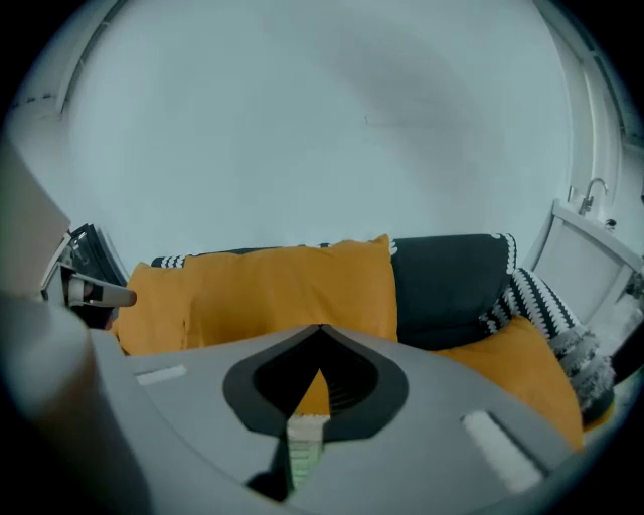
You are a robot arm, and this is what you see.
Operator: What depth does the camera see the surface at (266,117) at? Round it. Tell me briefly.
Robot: 28 cm.
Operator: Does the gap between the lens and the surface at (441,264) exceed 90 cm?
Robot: No
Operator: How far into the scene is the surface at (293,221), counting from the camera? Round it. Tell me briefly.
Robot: Close to 41 cm.
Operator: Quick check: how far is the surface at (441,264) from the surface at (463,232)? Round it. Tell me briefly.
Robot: Estimated: 15 cm.
